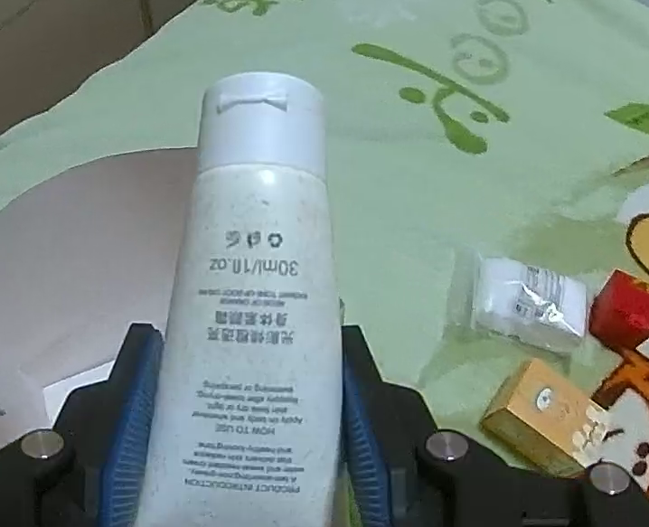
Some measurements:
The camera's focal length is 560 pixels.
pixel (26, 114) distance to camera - 111.2 cm
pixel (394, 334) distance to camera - 41.9 cm
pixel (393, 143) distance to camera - 52.0 cm
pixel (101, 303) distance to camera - 34.5 cm
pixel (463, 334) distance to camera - 42.0 cm
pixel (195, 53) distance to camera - 57.5 cm
